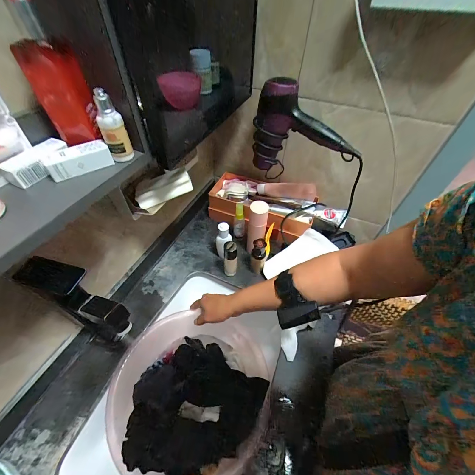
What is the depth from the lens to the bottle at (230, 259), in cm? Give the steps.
Edge pixels: (230, 241), (230, 276)
Real size parallel to the image plane ≈ 9.2 cm
Size in the image = 276 − 241 = 35 px
Focal length ≈ 230 px
Distance from the camera = focal length × real size / size in the image = 230 × 9.2 / 35 = 60.5 cm
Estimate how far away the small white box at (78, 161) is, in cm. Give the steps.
Edge pixels: (46, 170), (109, 149)
Real size parallel to the image plane ≈ 8.5 cm
Size in the image = √((109 − 46)² + (170 − 149)²) = 66 px
Distance from the camera = focal length × real size / size in the image = 230 × 8.5 / 66 = 29.6 cm
